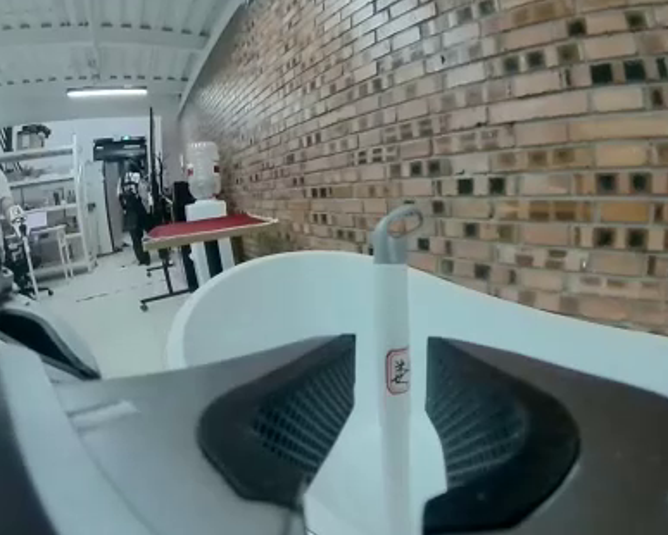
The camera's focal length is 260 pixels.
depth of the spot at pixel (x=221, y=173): 2327 millimeters
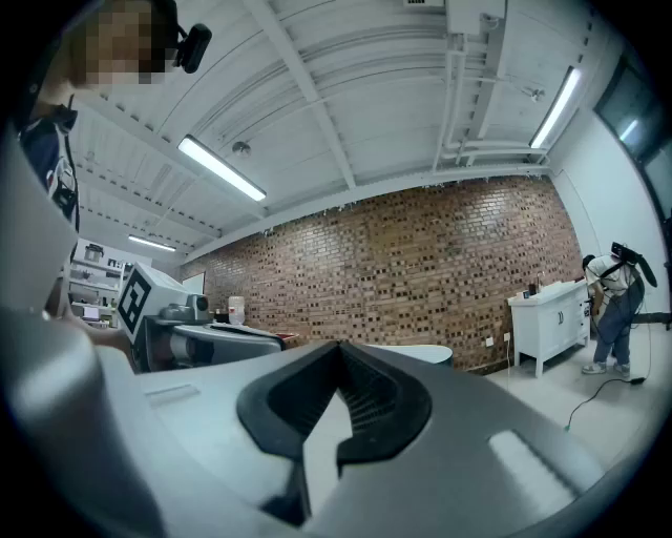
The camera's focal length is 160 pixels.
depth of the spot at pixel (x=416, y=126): 1416 millimeters
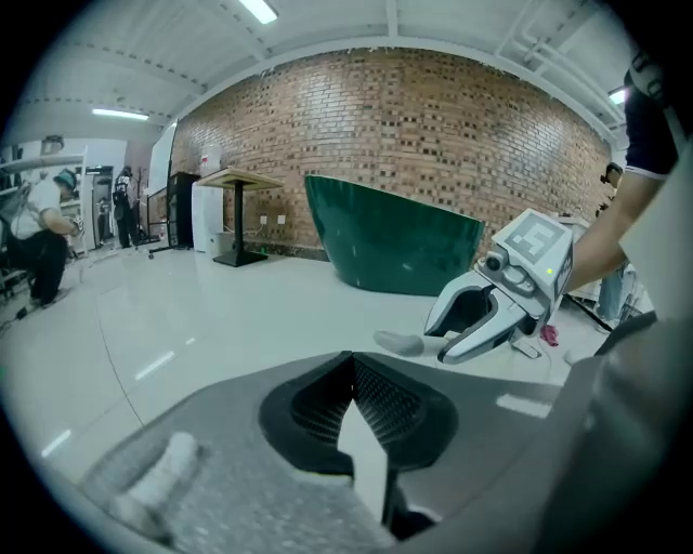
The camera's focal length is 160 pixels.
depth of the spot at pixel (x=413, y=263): 885 millimeters
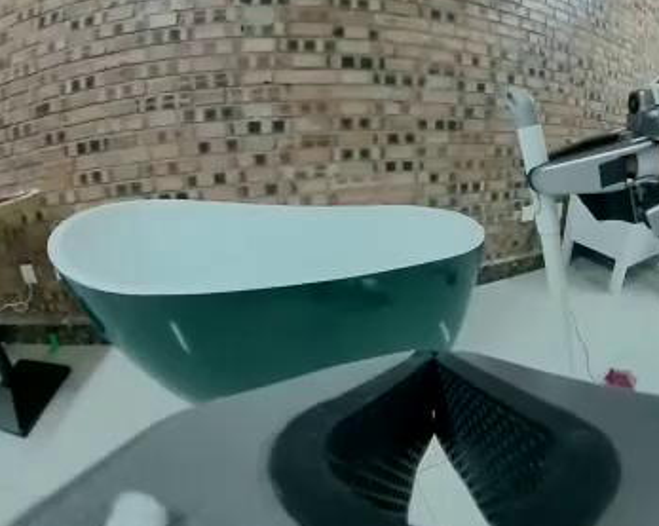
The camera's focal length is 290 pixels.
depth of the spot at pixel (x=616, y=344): 805 millimeters
